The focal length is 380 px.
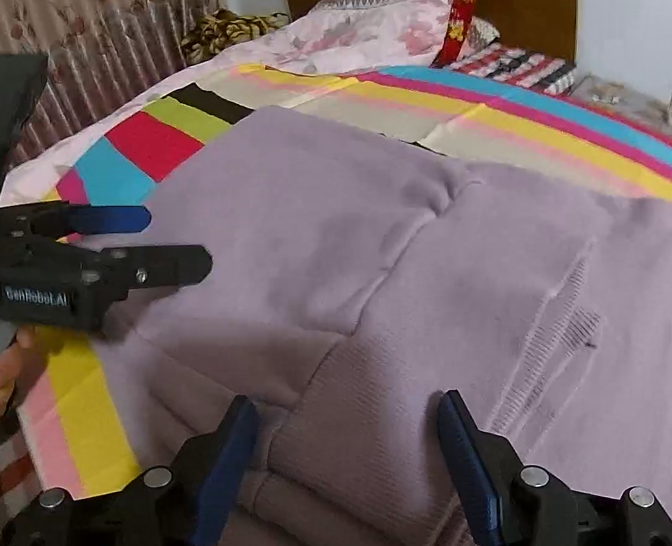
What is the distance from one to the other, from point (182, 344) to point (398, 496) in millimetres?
112

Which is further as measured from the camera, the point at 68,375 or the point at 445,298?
the point at 68,375

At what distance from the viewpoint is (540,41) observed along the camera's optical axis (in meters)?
1.13

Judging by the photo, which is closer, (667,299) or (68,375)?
(667,299)

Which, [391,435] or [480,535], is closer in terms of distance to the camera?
[480,535]

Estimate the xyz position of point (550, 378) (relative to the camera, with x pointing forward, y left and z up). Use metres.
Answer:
(0.120, -0.078, -0.037)

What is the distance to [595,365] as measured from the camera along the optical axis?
0.13 m

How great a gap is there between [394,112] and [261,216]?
8.39 inches

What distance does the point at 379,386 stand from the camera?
4.53 inches

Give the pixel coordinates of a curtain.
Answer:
(7, 25)

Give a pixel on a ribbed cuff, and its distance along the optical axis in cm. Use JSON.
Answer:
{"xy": [365, 414], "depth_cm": 11.1}

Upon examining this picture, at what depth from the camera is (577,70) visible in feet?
3.47

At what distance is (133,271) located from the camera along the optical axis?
145 millimetres

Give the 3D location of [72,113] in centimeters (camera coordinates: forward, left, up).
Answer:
(151.7, 136.6, 86.7)

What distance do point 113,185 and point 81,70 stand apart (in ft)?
5.92

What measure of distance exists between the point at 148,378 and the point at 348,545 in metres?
0.12

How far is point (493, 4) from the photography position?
45.03 inches

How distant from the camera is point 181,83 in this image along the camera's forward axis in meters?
1.07

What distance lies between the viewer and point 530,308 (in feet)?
0.41
